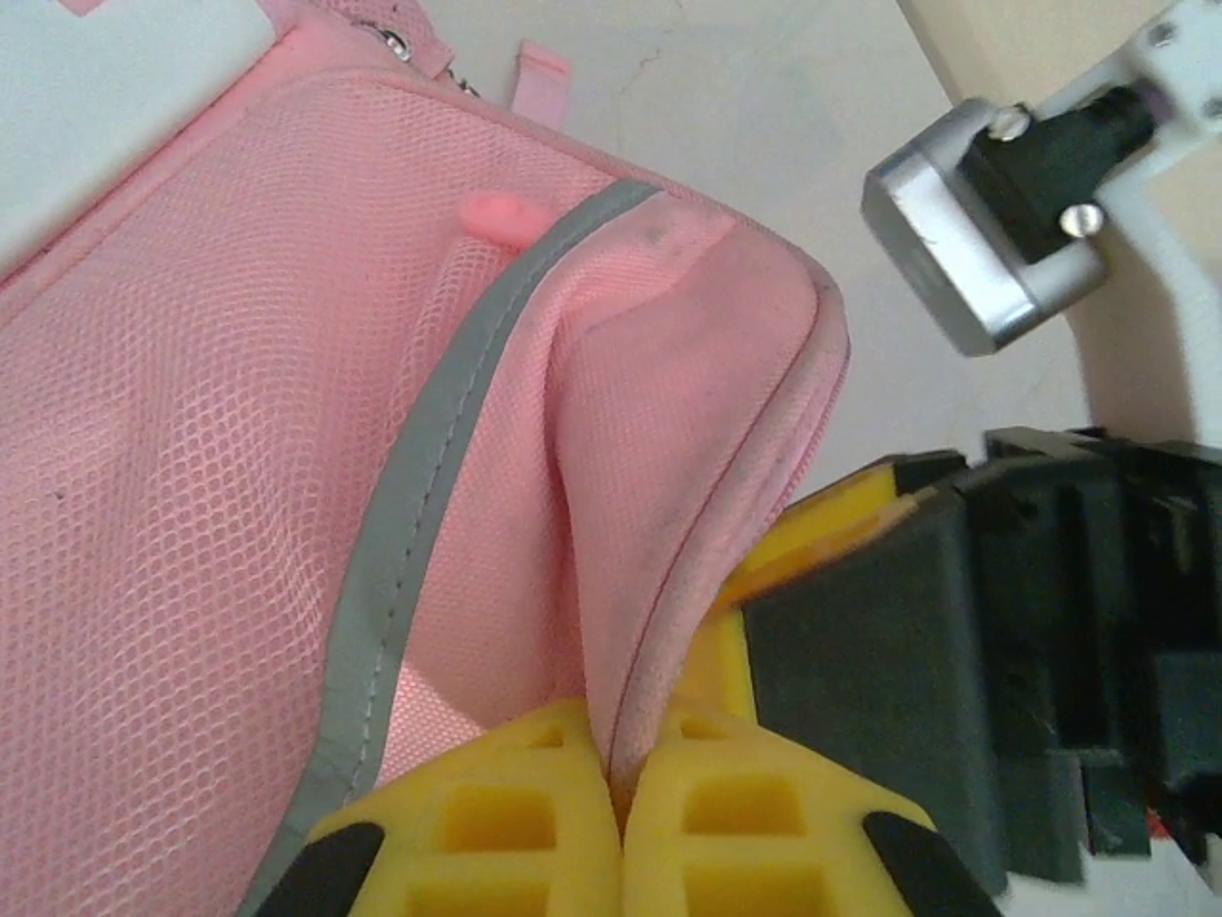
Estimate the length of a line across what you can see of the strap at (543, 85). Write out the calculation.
Physical span ≈ 2.5 cm
Edges: (518, 81), (567, 89)
Span in pixels = √((567 − 518)² + (89 − 81)²) = 50 px
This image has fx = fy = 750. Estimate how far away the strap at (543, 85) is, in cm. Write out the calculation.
Depth = focal length × physical span ÷ span in pixels = 750 × 2.5 ÷ 50 = 37.5 cm
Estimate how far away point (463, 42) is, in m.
0.34
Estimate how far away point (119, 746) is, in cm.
12.6
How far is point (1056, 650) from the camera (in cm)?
10.7
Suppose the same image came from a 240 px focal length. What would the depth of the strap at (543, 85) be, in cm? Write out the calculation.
Depth = focal length × physical span ÷ span in pixels = 240 × 2.5 ÷ 50 = 12.0 cm
